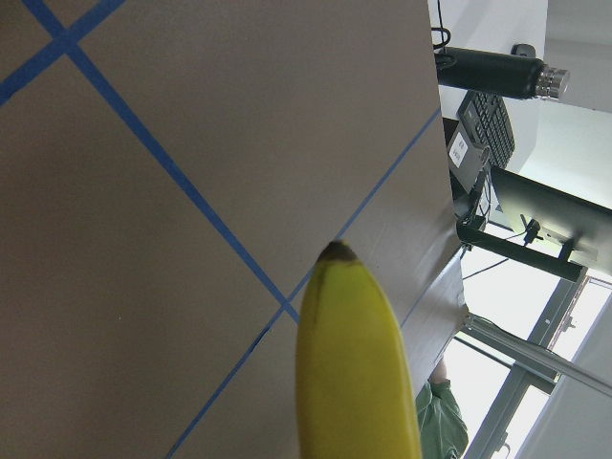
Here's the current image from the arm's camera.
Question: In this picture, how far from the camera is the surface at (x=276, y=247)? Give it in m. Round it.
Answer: About 0.53m

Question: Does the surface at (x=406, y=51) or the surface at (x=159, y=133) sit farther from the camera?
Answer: The surface at (x=406, y=51)

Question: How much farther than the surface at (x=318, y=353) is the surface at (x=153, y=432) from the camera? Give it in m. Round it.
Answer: About 0.36m

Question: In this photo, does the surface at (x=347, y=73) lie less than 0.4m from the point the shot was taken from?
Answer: No

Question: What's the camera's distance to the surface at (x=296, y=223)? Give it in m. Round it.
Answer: About 0.54m

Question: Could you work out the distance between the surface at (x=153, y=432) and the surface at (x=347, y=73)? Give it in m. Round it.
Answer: About 0.46m

